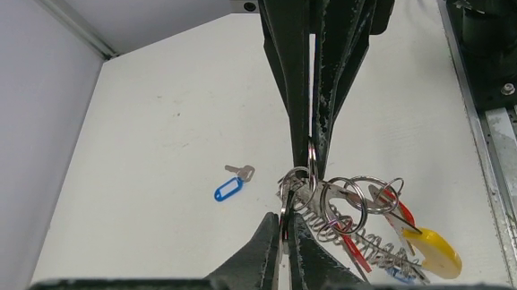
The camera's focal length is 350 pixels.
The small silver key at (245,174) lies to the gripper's left.
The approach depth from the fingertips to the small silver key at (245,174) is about 9.6 inches.
